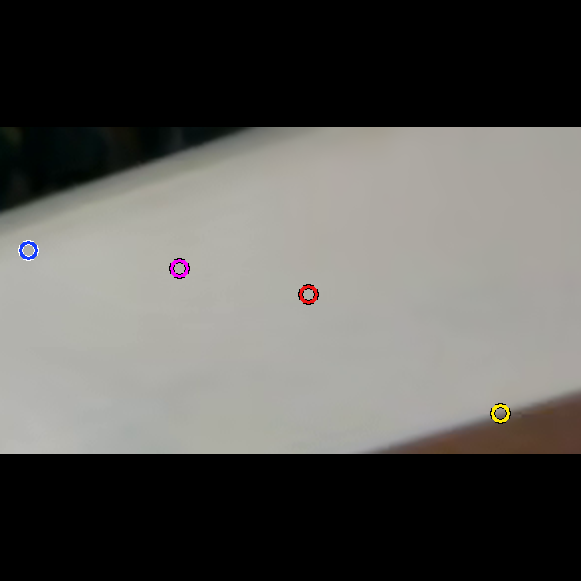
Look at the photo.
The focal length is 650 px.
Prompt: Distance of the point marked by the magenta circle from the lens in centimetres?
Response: about 65 cm

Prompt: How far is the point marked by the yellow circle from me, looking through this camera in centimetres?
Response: about 74 cm

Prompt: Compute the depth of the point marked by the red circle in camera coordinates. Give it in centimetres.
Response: about 67 cm

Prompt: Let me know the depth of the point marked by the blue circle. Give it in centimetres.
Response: about 63 cm

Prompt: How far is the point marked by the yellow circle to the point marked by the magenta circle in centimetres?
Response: about 39 cm

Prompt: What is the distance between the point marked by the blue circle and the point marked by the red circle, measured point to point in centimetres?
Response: about 29 cm

